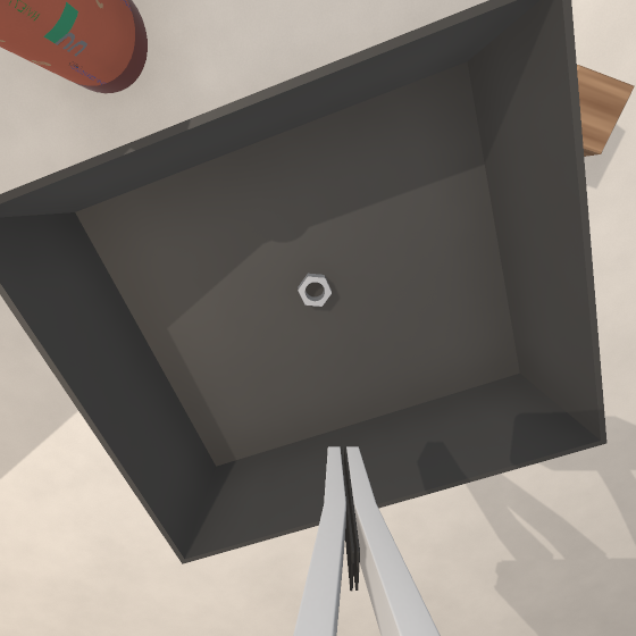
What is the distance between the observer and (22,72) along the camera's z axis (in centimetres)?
19.5

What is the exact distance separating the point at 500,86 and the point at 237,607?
0.466 metres

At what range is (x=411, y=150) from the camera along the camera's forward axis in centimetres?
21.1

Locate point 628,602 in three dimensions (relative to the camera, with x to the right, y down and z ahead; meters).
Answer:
(0.318, 0.291, 0.358)

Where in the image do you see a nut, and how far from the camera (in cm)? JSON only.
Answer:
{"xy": [318, 299], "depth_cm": 23.2}

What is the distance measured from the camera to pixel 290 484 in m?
0.238

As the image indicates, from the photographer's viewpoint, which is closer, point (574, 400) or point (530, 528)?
point (574, 400)

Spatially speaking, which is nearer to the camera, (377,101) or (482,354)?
(377,101)

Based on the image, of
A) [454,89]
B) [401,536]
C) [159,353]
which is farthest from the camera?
[401,536]

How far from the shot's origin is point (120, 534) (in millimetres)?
308

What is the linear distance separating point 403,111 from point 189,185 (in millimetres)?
135

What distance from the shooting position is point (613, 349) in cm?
26.2

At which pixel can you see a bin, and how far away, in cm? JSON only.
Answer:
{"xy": [404, 250], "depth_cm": 23.1}

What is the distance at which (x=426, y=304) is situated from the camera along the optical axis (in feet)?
0.798

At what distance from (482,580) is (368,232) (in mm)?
356

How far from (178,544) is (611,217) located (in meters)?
0.343

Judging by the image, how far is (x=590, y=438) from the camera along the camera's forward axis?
0.194 metres

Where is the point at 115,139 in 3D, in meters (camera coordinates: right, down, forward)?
(-0.120, -0.106, 0.207)

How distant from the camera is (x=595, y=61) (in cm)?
20.1
